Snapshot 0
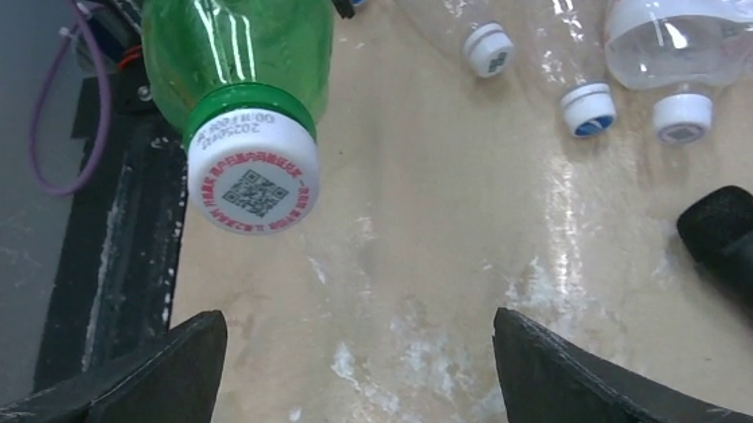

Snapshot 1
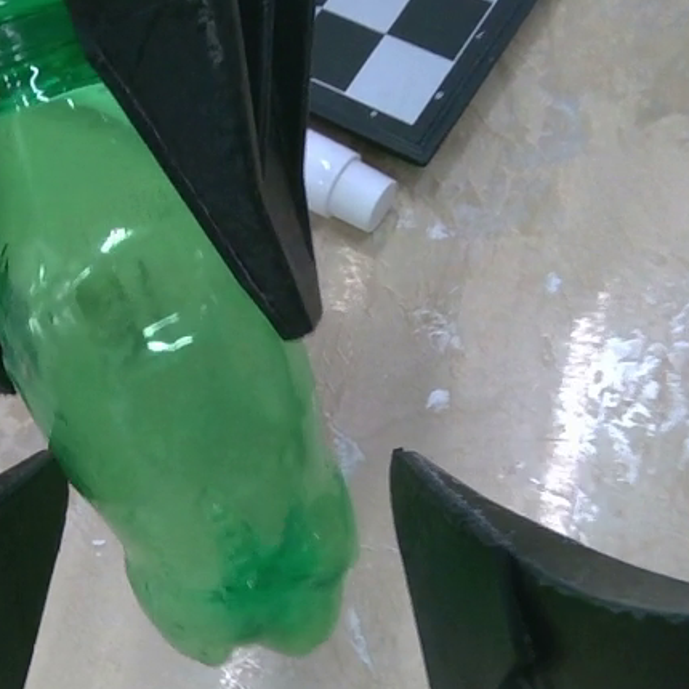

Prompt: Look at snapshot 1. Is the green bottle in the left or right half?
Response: Left.

